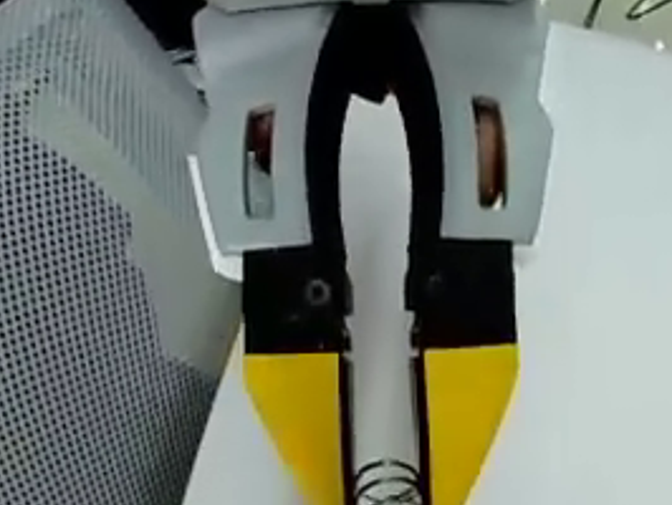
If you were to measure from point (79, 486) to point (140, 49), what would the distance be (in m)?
0.194

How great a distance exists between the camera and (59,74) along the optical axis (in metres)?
0.194

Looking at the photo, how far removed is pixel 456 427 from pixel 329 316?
3.5 cm

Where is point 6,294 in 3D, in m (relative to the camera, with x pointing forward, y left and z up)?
(0.179, 0.127, -0.008)

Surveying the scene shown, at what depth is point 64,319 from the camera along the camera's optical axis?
7.89 inches

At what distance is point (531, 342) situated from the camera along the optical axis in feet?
0.738

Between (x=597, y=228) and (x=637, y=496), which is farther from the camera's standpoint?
(x=597, y=228)

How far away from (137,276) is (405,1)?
17.0 cm

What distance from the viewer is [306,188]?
116 mm

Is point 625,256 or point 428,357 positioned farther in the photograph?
point 625,256

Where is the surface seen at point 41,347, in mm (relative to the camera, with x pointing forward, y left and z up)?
(190, 118, -31)

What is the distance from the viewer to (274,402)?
0.109 m

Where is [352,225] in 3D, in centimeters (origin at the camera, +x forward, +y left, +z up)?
(27.8, -0.8, 1.4)

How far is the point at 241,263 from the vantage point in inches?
4.62

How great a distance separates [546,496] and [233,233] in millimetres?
159

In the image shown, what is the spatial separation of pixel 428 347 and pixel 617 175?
236 mm

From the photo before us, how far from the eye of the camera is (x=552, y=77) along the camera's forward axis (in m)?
0.344

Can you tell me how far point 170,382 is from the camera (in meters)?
0.244

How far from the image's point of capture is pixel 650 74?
34.5 cm

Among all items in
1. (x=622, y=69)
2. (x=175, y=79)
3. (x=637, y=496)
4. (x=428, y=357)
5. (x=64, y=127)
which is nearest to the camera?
(x=428, y=357)

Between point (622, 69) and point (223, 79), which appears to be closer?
point (223, 79)

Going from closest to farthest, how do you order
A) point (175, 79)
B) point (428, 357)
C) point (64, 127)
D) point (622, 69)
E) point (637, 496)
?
point (428, 357)
point (637, 496)
point (64, 127)
point (175, 79)
point (622, 69)

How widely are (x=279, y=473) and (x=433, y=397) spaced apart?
0.406 ft
